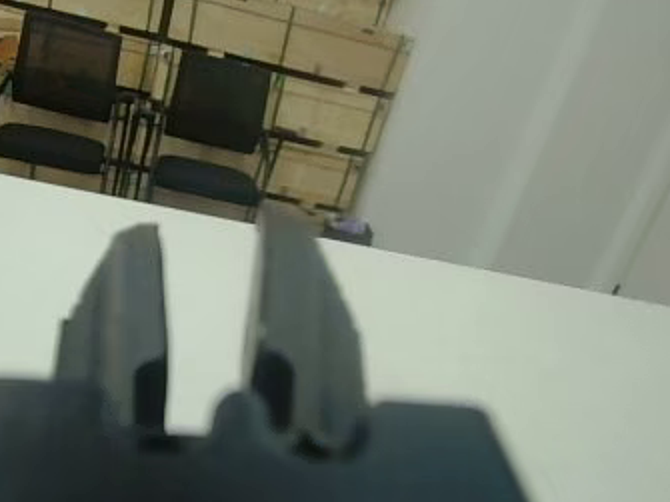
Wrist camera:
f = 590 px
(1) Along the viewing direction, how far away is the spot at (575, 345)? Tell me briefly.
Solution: Somewhere near 0.59 m.
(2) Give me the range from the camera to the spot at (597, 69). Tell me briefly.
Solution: The spot at (597, 69) sits about 2.76 m away.
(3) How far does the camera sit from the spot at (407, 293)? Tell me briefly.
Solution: The camera is 0.58 m from the spot at (407, 293).
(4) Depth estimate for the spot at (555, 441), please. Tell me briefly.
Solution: The spot at (555, 441) sits about 0.39 m away.
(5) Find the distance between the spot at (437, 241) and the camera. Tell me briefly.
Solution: Roughly 2.91 m.
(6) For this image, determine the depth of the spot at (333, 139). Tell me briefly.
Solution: The camera is 2.80 m from the spot at (333, 139).
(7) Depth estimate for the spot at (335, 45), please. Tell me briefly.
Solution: Roughly 2.70 m from the viewpoint.
